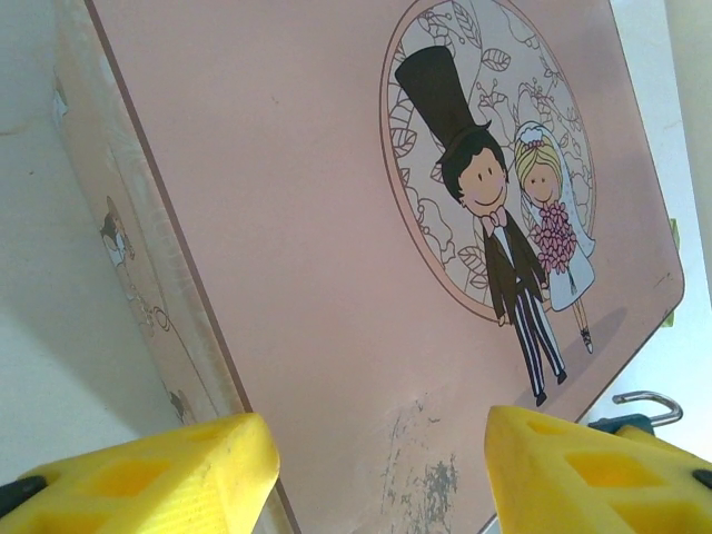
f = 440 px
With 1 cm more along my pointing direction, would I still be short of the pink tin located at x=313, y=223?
yes
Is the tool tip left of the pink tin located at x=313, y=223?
no
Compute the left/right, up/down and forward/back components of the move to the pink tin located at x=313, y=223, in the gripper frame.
left by 1.2 cm, up by 3.8 cm, forward by 2.5 cm
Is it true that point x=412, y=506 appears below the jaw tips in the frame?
yes
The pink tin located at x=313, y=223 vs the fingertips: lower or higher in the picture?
higher
